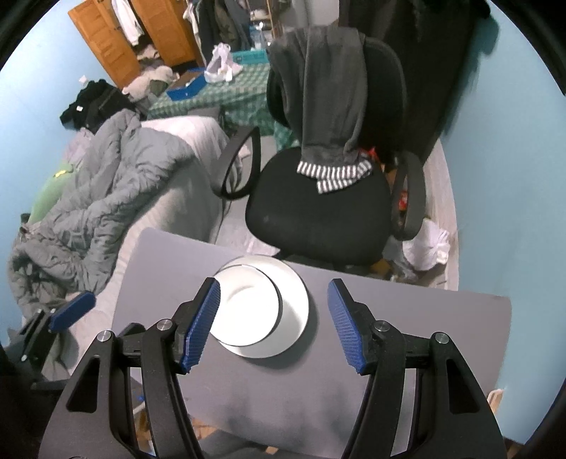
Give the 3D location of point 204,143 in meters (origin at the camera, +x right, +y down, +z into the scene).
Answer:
(-0.351, -0.432, 1.012)

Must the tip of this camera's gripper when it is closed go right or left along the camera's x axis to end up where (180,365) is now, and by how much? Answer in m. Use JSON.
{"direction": "left", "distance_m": 0.034}

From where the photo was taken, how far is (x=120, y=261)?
772 millimetres

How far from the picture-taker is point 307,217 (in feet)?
2.21

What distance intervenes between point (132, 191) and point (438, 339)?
3.160 feet

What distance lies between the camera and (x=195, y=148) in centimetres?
96.4

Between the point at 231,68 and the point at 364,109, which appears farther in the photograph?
the point at 231,68

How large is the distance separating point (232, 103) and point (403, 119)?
114.4cm

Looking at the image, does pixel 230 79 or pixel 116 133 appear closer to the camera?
pixel 116 133

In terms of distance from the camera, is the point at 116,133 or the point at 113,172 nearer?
the point at 113,172

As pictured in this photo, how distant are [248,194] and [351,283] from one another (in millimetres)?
492

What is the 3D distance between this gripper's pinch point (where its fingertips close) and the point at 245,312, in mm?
164

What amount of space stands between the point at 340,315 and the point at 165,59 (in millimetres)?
2571

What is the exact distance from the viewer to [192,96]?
50.96 inches

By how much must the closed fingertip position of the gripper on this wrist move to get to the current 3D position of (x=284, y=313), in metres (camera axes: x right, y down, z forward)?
(0.016, 0.095, 0.195)

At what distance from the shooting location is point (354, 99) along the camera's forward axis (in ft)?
1.77

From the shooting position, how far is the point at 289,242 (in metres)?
0.67

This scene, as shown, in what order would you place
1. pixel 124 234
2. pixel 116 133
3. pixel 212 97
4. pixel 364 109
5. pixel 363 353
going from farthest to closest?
pixel 212 97
pixel 116 133
pixel 124 234
pixel 364 109
pixel 363 353

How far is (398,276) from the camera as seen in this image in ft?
2.60

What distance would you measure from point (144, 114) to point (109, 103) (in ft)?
1.22

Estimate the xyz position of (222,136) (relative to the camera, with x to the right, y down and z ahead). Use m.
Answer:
(-0.295, -0.526, 1.141)

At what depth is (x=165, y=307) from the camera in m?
0.41

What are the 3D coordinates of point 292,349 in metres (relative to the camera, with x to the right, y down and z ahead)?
(0.033, 0.211, 0.340)

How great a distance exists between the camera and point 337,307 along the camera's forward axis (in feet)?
0.33

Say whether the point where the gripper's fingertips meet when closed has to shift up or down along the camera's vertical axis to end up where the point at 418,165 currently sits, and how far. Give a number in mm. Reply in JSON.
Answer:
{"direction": "up", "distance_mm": 216}

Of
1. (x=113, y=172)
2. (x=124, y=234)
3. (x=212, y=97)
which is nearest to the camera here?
(x=124, y=234)

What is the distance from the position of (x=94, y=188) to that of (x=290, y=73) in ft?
3.49
